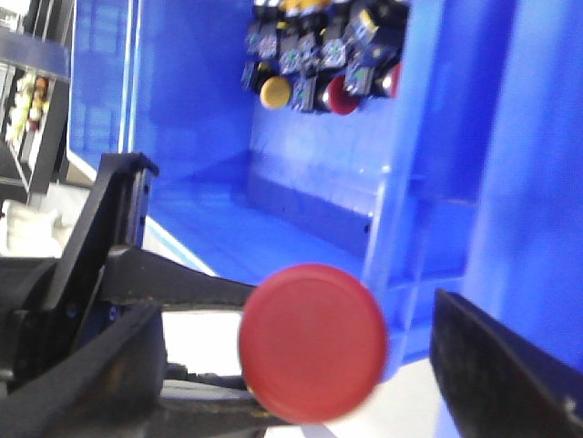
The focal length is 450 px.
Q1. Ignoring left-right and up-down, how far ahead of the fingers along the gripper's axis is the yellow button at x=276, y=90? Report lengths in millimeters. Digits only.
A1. 420

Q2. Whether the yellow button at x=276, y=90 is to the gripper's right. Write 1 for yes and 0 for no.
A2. 0

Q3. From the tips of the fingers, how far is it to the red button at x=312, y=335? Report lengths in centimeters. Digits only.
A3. 0.4

